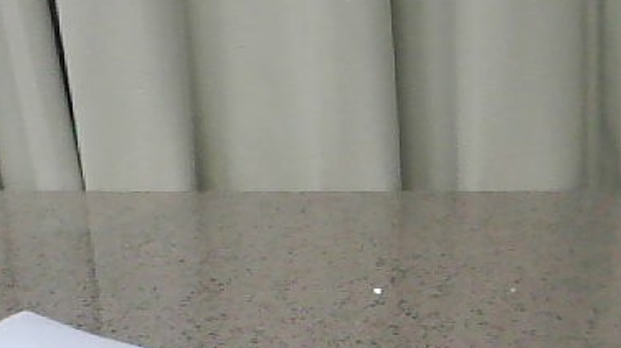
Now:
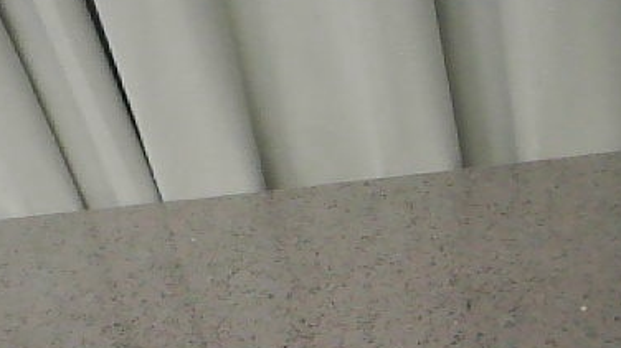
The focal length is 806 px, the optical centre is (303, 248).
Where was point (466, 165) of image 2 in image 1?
[406, 189]
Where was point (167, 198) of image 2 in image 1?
[90, 188]
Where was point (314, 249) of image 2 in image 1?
[237, 233]
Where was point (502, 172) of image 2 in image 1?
[441, 196]
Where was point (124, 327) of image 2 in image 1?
[13, 272]
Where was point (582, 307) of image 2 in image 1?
[510, 289]
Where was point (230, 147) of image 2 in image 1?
[166, 140]
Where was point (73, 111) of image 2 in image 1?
[9, 82]
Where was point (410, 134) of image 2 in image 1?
[352, 148]
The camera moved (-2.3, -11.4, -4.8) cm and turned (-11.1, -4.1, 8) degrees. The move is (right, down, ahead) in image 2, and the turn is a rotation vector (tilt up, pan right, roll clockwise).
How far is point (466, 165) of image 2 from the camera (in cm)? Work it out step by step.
Same point in image 1: (406, 189)
Lens distortion: small
Corrected for the turn = (406, 189) rotated by (11.1, 4.1, -8) degrees = (449, 8)
Parallax in y = 8 - 165 = -157 px
Pixels from centre = 8 - 248 = -240 px
Depth = (focal length * move down - pixels from centre * move ahead) / parallax = (806 * (-11.4) - (-240) * (-4.8)) / (-157) = (-9188.4 - 1152) / (-157) = -10340.4 / (-157) = 65.9 cm
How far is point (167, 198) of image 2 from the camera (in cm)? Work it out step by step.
Same point in image 1: (90, 188)
Lens distortion: small
Corrected for the turn = (90, 188) rotated by (11.1, 4.1, -8) degrees = (128, 57)
Parallax in y = 57 - 198 = -141 px
Pixels from centre = 57 - 248 = -191 px
Depth = (focal length * move down - pixels from centre * move ahead) / parallax = (806 * (-11.4) - (-191) * (-4.8)) / (-141) = (-9188.4 - 916.8) / (-141) = -10105.2 / (-141) = 71.7 cm
